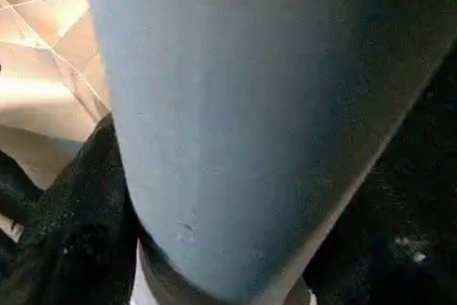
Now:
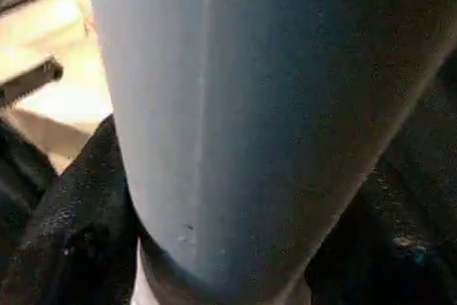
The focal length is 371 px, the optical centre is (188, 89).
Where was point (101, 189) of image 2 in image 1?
on the gripper
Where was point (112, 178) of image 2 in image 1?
on the gripper
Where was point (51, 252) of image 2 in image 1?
on the gripper
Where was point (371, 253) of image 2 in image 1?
on the gripper
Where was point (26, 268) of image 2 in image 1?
on the gripper
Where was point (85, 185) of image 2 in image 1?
on the gripper
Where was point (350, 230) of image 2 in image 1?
on the gripper
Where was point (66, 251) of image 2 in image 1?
on the gripper
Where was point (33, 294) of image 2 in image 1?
on the gripper
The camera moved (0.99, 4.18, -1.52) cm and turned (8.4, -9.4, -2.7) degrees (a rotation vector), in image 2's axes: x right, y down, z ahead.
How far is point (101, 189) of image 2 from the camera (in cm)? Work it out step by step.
Match in image 1: it moves with the camera, so can't triangulate
Estimated depth ≈ 7.8 cm
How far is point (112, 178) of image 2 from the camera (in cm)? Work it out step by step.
Match in image 1: it moves with the camera, so can't triangulate
Estimated depth ≈ 8.2 cm
